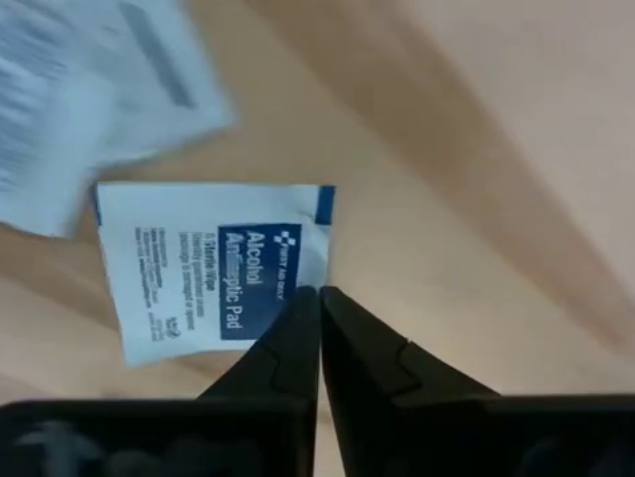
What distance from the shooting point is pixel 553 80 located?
3.73 inches

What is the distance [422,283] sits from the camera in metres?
0.12

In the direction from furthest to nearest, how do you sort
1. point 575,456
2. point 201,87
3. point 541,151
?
1. point 541,151
2. point 201,87
3. point 575,456

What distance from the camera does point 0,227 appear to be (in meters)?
0.09

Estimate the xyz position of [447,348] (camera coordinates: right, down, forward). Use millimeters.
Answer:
(40, 34, 136)

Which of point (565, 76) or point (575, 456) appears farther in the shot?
point (565, 76)

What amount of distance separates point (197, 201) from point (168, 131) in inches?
0.65

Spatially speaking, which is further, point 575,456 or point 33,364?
point 33,364

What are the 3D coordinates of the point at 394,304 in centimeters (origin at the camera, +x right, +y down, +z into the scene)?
(2.1, 1.8, 12.2)

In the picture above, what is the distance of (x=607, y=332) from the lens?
144 millimetres

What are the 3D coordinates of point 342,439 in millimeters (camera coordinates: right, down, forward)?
(5, 39, 86)

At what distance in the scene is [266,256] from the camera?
0.10 meters

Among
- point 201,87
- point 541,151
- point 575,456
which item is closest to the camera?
point 575,456

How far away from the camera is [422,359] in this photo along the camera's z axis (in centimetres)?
7.0

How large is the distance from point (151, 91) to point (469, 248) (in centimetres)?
8.5

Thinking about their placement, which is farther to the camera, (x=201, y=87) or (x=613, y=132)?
(x=613, y=132)

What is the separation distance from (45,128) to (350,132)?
0.06 meters

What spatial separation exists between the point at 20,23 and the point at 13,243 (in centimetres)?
4.8

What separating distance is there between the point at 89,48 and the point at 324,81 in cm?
4.4

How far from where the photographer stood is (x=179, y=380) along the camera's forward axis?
0.411ft

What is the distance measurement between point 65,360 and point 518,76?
131 mm

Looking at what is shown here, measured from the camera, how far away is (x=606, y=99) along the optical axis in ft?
0.33

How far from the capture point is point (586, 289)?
5.17 inches
